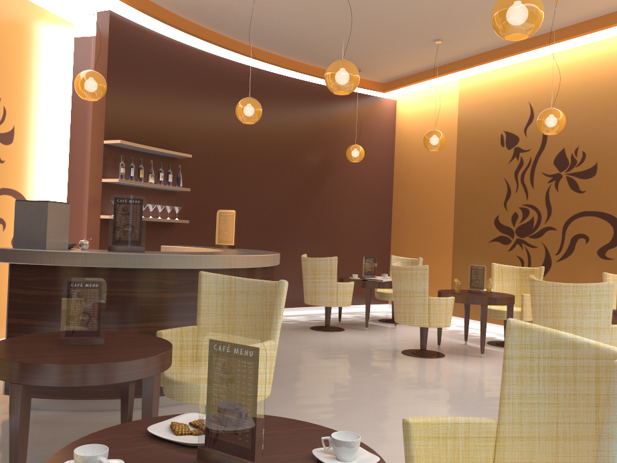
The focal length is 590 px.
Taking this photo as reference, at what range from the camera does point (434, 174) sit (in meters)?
9.90

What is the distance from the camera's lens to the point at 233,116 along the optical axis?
8729 mm

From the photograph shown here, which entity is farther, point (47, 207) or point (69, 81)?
point (69, 81)

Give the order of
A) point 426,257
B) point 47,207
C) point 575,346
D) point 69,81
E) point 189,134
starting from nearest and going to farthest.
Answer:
point 575,346 < point 47,207 < point 69,81 < point 189,134 < point 426,257

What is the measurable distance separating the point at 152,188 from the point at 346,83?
11.7 ft

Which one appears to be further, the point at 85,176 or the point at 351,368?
the point at 85,176

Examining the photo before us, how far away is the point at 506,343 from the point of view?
6.66 ft

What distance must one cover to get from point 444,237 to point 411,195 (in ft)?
3.62

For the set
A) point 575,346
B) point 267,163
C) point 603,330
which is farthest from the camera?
point 267,163

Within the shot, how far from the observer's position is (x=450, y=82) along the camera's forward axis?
967 cm

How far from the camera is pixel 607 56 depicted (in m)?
7.42

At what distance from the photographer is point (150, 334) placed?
13.6 feet

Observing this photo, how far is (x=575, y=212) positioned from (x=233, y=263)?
5.13 m

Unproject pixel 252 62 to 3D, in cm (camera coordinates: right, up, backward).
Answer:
(-85, 258, -902)

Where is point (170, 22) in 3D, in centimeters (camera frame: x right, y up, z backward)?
(-173, 261, -738)

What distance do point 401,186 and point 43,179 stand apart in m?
6.02

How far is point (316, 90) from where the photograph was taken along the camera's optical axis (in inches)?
386

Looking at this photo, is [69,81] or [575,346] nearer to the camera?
[575,346]

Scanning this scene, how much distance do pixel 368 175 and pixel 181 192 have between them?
374 centimetres

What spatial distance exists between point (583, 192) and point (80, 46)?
6.84 meters

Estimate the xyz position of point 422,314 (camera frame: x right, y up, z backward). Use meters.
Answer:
(1.22, -0.89, -6.36)

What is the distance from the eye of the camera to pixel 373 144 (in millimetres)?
10523

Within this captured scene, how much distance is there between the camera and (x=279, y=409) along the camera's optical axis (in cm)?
433
